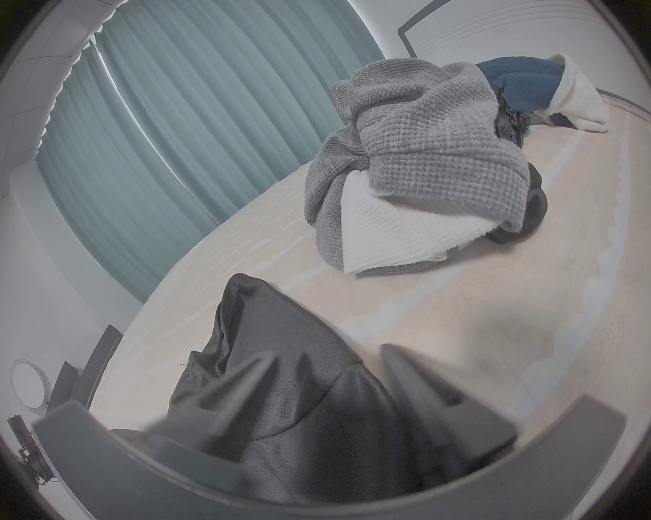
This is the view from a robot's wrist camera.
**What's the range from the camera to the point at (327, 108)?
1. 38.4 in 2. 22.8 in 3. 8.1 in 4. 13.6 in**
1

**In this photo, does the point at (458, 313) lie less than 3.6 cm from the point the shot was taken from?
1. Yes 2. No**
2

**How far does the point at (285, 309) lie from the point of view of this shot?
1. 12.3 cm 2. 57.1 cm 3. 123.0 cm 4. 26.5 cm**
1

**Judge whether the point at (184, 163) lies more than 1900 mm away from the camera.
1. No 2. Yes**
1

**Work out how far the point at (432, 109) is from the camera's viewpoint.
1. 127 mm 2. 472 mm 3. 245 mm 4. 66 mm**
4

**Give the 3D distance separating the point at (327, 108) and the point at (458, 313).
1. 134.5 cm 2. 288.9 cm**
1

